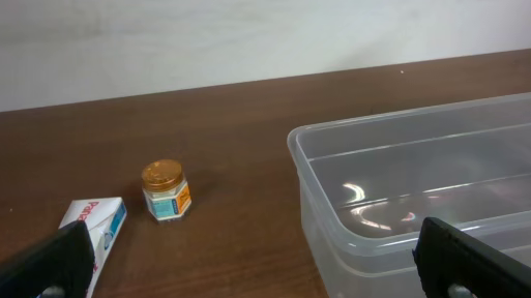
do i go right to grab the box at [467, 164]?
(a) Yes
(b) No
a
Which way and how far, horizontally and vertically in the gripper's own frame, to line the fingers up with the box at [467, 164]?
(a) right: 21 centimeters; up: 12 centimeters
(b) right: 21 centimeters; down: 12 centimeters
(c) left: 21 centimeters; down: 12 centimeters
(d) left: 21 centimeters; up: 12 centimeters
b
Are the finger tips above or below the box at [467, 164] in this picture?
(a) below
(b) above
a
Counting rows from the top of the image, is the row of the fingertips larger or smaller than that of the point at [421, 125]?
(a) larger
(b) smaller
a
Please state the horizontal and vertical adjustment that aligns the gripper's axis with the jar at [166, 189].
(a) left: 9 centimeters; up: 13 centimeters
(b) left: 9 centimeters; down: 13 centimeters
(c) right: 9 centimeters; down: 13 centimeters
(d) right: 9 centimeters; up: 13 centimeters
b
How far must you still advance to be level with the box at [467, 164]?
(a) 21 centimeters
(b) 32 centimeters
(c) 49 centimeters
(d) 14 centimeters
a
